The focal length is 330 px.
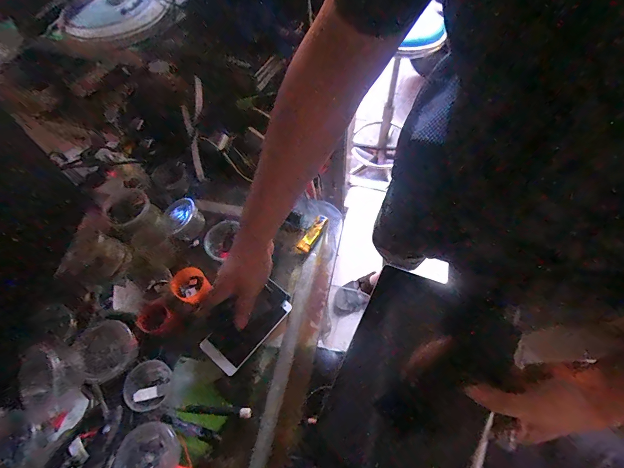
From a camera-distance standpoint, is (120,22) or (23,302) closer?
(23,302)

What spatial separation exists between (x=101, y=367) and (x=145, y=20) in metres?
0.85

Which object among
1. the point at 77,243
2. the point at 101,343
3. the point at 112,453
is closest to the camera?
the point at 112,453

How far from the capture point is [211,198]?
77.9 centimetres

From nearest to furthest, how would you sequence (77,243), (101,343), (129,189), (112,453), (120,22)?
(112,453) < (101,343) < (77,243) < (129,189) < (120,22)

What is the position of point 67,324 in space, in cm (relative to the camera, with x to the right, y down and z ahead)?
(-34.7, 12.8, 47.4)

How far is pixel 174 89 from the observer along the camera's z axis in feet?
2.55

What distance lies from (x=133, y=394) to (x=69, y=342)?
114mm

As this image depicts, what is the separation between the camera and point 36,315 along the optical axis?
0.46 meters

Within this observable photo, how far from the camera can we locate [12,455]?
0.39 meters

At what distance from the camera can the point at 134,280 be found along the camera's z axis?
0.56 meters

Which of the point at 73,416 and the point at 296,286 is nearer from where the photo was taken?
the point at 73,416

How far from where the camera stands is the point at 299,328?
55.1cm

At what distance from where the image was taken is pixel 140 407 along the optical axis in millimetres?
465

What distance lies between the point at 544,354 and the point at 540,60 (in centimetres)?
38.6

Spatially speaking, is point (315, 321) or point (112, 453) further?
point (315, 321)

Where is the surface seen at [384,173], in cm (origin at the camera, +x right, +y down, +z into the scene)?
(42.0, -34.9, 193.1)

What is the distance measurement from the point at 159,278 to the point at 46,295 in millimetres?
154

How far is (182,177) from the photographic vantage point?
2.389ft

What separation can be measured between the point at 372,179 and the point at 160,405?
5.381 ft

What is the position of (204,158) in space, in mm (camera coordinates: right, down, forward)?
(-242, -171, 751)

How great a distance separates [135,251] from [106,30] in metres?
0.62

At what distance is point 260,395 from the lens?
1.668ft
